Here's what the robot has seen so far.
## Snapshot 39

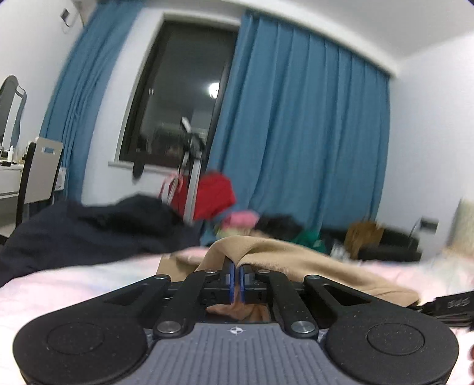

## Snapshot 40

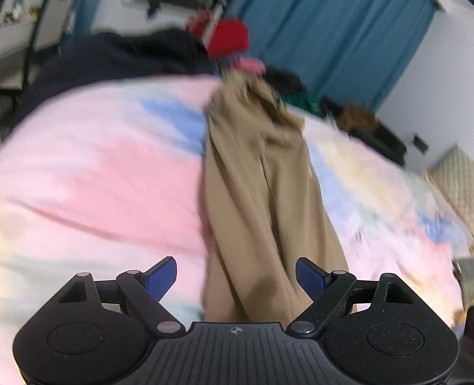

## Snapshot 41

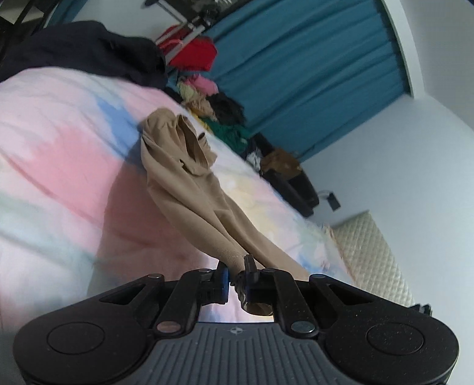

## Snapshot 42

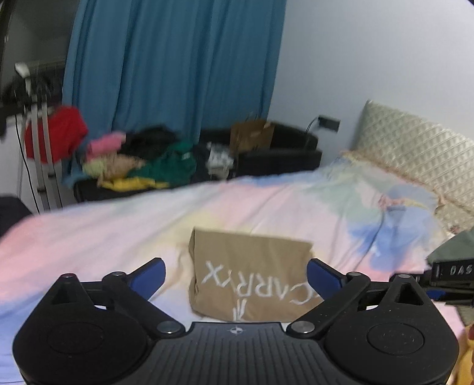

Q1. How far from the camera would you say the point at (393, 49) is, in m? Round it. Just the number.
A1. 1.0

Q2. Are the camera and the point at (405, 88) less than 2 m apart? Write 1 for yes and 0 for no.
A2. 1

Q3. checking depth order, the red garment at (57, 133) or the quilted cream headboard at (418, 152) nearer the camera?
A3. red garment

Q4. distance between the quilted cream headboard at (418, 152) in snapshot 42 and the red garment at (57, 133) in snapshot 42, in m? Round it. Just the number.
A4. 2.0

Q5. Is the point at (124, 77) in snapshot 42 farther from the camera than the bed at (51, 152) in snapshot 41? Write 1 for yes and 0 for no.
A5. 1

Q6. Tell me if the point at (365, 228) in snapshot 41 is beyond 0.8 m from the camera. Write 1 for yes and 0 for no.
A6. 1

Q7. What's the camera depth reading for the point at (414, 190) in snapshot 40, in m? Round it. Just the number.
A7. 0.8

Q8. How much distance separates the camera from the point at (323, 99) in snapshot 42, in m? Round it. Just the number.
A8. 1.5

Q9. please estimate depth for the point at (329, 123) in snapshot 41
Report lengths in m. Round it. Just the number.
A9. 2.2

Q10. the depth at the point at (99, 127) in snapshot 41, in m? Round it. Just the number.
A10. 0.4

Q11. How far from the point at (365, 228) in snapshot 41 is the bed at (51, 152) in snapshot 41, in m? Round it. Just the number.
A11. 2.0

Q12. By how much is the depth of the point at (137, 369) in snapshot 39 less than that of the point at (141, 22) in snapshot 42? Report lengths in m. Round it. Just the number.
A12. 1.1

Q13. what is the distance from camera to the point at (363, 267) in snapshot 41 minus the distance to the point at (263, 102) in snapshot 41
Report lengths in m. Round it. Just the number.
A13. -0.4

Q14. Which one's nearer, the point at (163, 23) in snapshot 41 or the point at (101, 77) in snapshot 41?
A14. point at (101, 77) in snapshot 41

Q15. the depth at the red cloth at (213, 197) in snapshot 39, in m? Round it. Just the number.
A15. 1.2

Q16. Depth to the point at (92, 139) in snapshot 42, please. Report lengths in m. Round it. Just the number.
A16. 1.2

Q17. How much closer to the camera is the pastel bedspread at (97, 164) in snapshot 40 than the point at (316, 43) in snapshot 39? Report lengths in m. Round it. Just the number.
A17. 1.3

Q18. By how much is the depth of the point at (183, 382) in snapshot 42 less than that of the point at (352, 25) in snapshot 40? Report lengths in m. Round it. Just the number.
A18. 1.3

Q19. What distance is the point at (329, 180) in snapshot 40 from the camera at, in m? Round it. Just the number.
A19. 0.5

